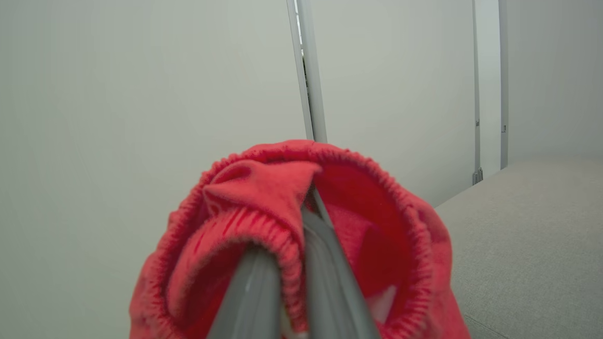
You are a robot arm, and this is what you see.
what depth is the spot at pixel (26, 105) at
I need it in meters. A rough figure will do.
0.41

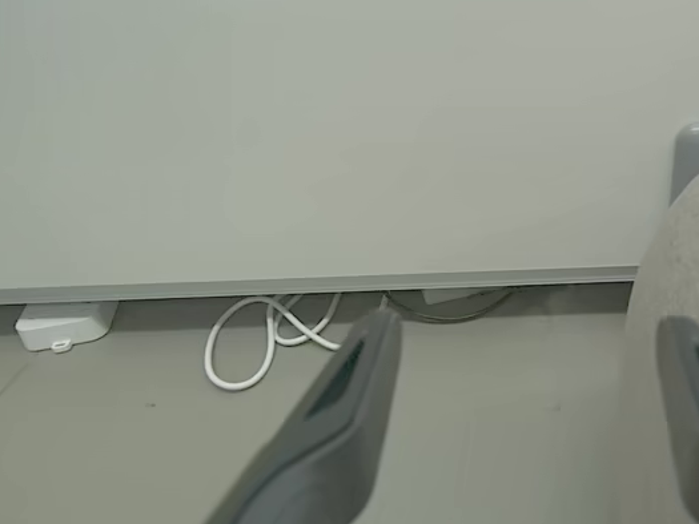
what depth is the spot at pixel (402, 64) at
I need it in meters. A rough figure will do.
0.60

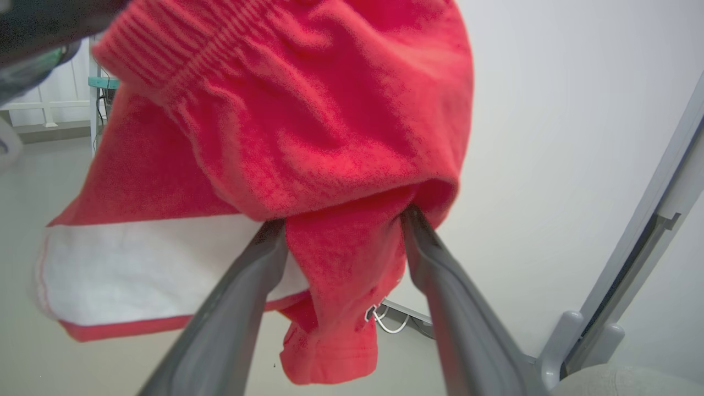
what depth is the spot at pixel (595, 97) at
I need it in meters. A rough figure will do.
0.45

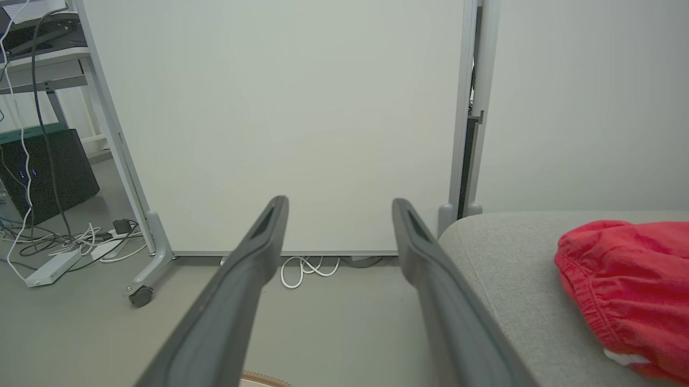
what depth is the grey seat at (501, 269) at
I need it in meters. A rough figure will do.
0.35

